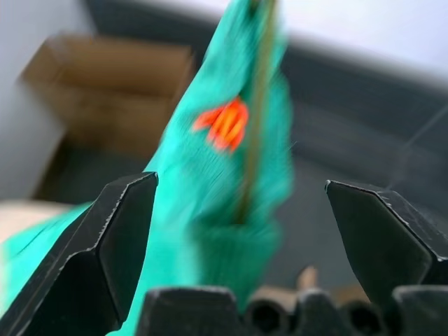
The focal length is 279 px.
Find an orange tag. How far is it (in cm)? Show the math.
Pixel: (224, 122)
Edge pixels: (209, 141), (244, 103)
Apparent size = sqrt((244 - 209)^2 + (141 - 103)^2) = 52 px
Real size ≈ 2.4 cm
Distance from the camera = focal length * real size / apparent size = 279 * 2.4 / 52 = 12.9 cm
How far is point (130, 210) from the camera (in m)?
0.074
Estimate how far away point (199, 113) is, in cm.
13.4
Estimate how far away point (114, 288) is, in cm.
6.5
